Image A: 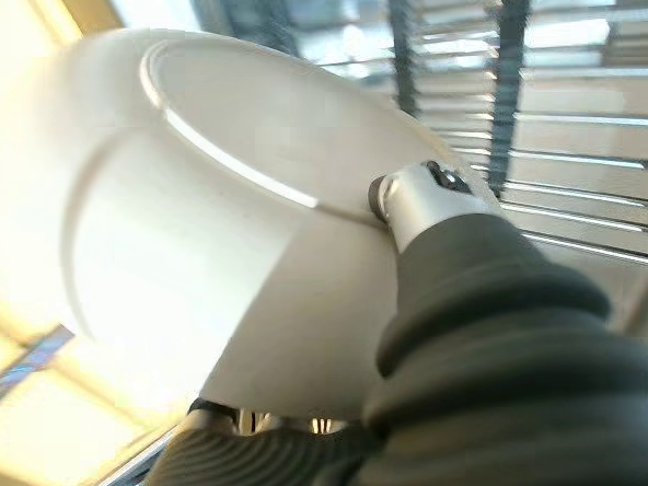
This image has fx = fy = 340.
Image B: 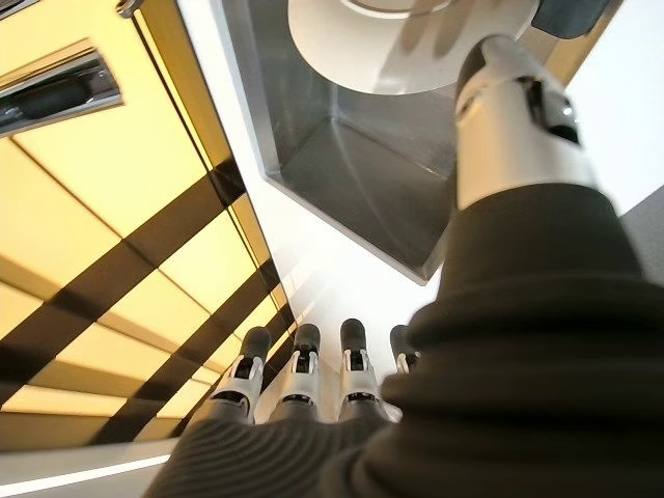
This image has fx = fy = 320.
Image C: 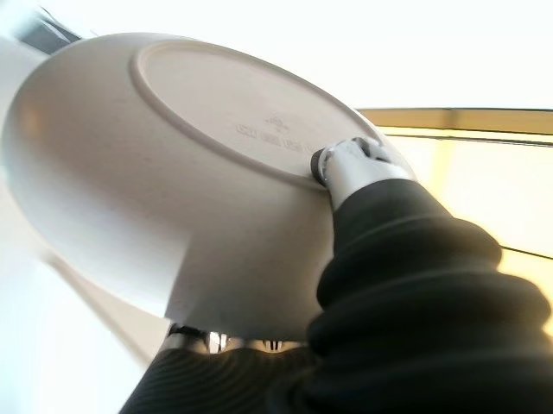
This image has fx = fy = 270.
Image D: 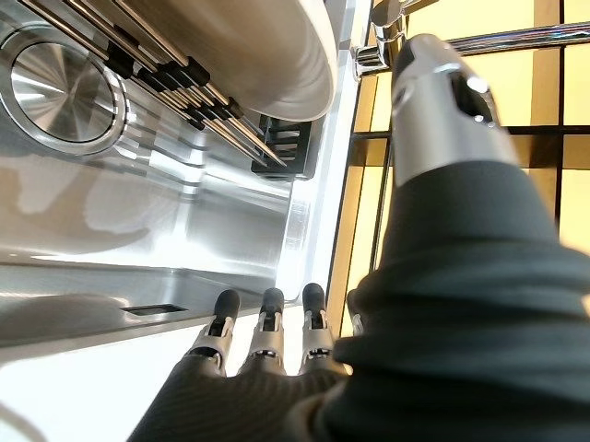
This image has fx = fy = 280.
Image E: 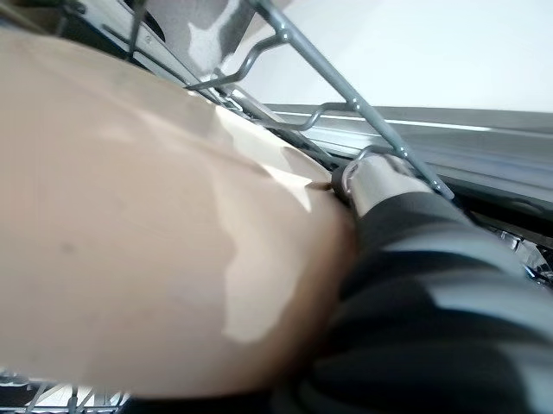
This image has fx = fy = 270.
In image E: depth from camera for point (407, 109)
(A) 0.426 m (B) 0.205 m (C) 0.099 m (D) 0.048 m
B
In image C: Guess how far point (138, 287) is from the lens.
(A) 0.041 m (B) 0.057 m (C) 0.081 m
C
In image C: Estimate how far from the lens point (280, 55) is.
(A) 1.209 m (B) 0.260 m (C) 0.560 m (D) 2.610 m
C
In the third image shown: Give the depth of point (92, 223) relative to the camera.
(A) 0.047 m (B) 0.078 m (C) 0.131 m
B
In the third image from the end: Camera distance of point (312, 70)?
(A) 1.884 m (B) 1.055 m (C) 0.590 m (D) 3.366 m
C
